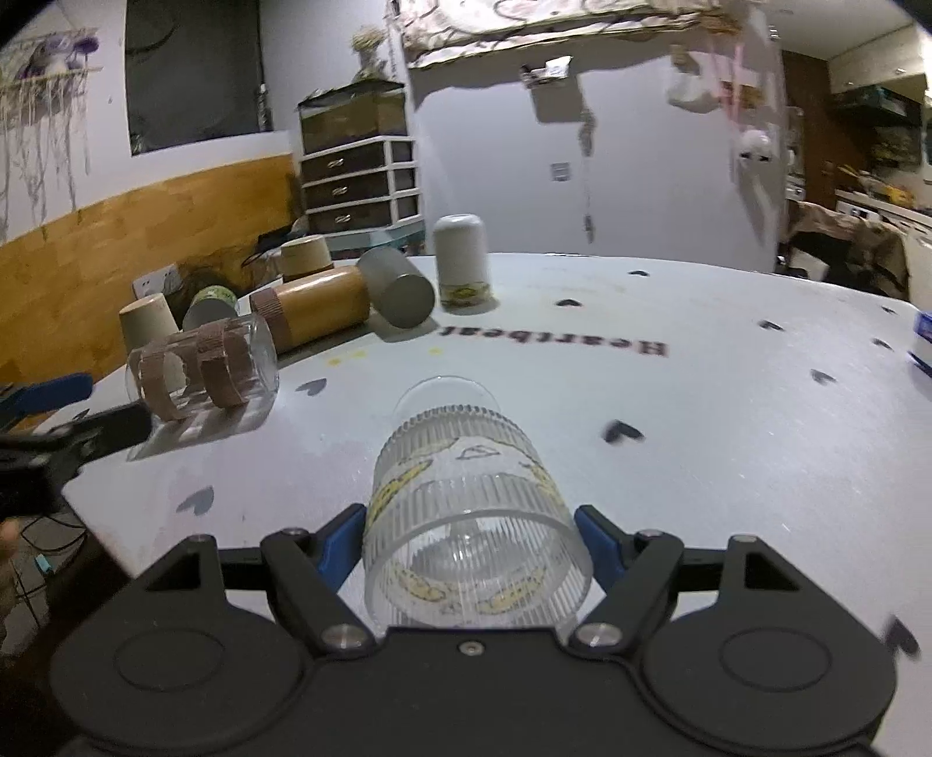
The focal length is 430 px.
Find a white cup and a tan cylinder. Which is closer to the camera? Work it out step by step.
White cup: pixel (459, 259), depth ~ 48.4 cm
Tan cylinder: pixel (317, 308), depth ~ 42.8 cm
Comparison: 42.8 < 48.4
Closer to the camera: tan cylinder
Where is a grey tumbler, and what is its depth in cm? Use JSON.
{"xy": [399, 287], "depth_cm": 43.1}
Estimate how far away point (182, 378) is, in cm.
30.0
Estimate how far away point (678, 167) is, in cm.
100.8
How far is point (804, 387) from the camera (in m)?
0.285
